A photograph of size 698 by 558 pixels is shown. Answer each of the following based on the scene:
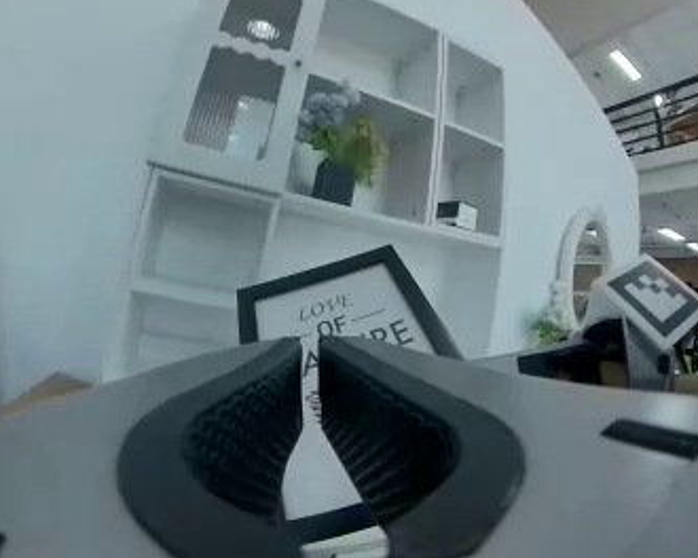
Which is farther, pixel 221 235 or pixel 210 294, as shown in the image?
pixel 221 235

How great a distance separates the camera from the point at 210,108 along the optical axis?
23.01 inches

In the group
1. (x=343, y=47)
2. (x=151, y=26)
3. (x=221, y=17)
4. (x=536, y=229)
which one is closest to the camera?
(x=221, y=17)

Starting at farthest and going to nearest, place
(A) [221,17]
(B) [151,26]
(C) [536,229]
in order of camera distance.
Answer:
(C) [536,229] → (B) [151,26] → (A) [221,17]

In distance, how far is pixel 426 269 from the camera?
117.1cm

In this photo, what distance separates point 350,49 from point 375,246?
0.723 m

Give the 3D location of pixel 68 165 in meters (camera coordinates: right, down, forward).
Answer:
(-0.804, -0.278, 0.669)

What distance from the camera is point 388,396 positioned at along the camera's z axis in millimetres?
85

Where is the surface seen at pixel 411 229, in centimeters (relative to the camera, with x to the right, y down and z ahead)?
(17.1, -13.0, 86.4)

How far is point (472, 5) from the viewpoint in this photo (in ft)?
3.967

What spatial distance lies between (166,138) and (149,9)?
2.115ft

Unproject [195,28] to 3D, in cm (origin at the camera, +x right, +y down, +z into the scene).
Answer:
(-35.4, -56.9, 53.2)

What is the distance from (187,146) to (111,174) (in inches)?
14.54

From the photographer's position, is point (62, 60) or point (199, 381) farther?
point (62, 60)

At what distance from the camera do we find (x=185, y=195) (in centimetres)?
80.0

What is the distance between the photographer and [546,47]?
1482 mm

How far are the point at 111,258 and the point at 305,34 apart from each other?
0.821 meters

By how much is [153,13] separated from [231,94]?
0.577 metres

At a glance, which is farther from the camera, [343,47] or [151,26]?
[343,47]

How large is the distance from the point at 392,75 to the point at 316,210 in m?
0.678

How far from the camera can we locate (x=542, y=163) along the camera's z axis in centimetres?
144.7

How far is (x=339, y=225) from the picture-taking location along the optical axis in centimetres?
101.1

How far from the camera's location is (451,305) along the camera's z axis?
116.7 centimetres
